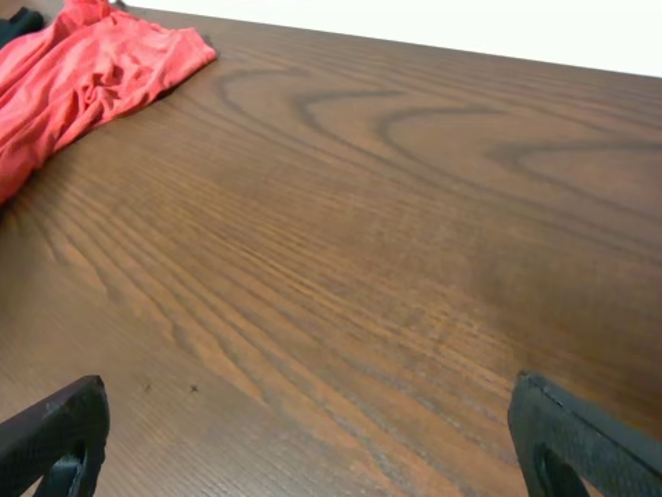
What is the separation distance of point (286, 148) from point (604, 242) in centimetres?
25.9

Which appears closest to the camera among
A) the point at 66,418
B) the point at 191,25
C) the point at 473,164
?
the point at 66,418

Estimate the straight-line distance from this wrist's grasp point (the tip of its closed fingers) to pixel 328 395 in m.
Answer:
0.201

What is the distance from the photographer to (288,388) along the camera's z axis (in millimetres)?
295

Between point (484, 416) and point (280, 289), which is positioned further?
point (280, 289)

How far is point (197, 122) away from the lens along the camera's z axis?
46.1cm

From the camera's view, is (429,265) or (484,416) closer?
(484,416)

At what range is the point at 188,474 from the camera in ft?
0.928

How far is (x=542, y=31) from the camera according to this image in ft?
1.194

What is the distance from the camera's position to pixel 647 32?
32.6 cm

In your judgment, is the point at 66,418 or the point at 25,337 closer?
the point at 66,418

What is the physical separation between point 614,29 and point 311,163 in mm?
247

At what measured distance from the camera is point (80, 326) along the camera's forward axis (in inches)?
14.33

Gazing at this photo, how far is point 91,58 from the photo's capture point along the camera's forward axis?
55.9 centimetres

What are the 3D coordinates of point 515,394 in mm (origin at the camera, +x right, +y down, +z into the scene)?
(39, 31, 97)

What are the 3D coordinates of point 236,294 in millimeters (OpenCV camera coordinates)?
(-73, 36, 342)

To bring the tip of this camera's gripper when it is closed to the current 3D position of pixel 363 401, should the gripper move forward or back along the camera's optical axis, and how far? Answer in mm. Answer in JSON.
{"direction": "forward", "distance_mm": 185}

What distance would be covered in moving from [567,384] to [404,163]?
194 millimetres

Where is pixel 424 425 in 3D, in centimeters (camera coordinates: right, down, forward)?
(5.4, 10.4, 26.5)

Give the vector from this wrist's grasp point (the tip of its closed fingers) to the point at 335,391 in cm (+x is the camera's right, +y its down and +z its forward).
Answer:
(0.9, 5.7, 19.2)

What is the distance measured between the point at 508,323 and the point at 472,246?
5.9 cm

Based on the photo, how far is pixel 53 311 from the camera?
381 mm

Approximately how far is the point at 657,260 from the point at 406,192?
164 millimetres

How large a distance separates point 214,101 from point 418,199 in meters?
0.259

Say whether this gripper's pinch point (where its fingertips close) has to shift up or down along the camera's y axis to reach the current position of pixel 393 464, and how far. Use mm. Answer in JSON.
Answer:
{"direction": "down", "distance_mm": 89}

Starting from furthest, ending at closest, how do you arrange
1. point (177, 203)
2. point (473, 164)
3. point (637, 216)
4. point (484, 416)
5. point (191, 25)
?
point (191, 25), point (177, 203), point (473, 164), point (637, 216), point (484, 416)

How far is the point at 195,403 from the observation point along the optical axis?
30.5 cm
